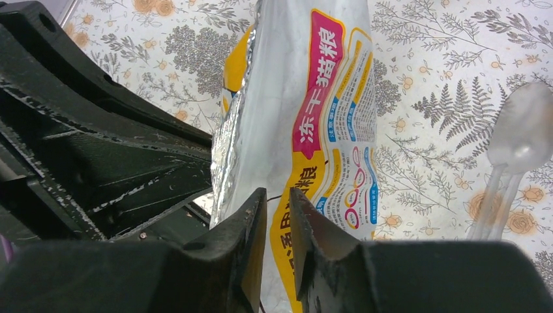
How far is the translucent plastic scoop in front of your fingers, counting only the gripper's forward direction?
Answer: 0.165m
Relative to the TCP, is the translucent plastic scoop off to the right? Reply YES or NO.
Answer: YES
